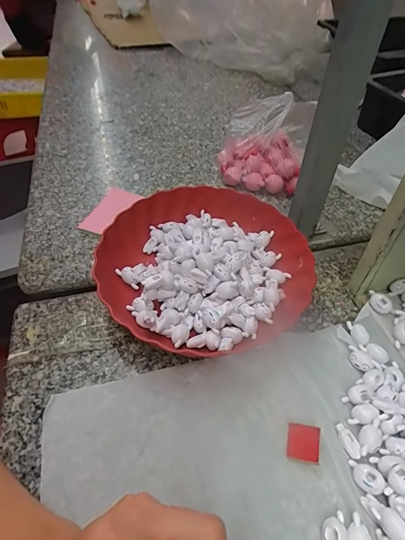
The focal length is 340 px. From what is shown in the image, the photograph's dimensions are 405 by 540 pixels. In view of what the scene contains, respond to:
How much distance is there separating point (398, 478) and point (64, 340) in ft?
1.09

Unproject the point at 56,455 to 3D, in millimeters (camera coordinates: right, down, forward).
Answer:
(-126, 160, 295)

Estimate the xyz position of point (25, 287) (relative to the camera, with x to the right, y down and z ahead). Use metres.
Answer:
(-0.216, 0.021, 0.416)

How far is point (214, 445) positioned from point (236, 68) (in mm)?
973

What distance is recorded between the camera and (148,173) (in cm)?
58.4

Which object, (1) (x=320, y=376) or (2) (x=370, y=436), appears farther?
(1) (x=320, y=376)

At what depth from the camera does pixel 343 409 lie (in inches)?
12.79

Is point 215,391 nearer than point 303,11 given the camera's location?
Yes

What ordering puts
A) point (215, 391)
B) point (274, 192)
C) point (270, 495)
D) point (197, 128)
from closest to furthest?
point (270, 495), point (215, 391), point (274, 192), point (197, 128)

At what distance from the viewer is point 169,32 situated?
988 mm

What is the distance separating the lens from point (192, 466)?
0.959ft

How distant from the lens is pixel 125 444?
30.2 cm

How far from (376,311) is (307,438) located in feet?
0.54

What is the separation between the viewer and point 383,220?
341 millimetres

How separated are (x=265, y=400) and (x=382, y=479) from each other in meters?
0.11

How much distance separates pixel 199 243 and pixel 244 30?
2.560ft

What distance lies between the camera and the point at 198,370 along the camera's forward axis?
1.155 feet

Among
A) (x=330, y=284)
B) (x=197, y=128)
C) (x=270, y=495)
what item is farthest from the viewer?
(x=197, y=128)

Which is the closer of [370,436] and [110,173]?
[370,436]

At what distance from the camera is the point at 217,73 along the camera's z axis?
90.3 cm

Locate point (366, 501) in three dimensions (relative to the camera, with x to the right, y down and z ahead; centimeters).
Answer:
(13.2, 18.7, 27.6)

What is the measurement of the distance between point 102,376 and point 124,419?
5.1cm

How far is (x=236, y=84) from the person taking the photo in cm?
85.5
